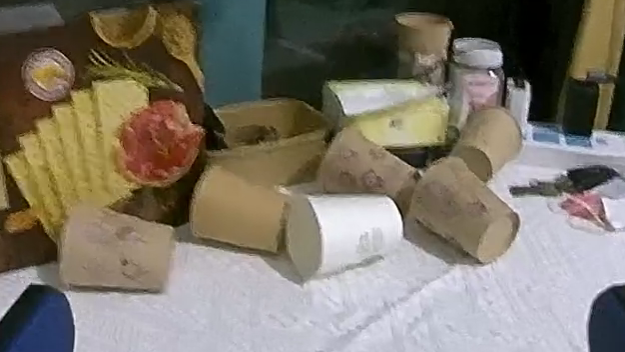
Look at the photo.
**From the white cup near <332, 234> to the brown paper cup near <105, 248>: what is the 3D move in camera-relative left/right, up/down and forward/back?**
left by 7.2 in / down by 0.4 in / back by 1.4 in

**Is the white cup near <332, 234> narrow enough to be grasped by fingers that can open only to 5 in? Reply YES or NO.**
YES

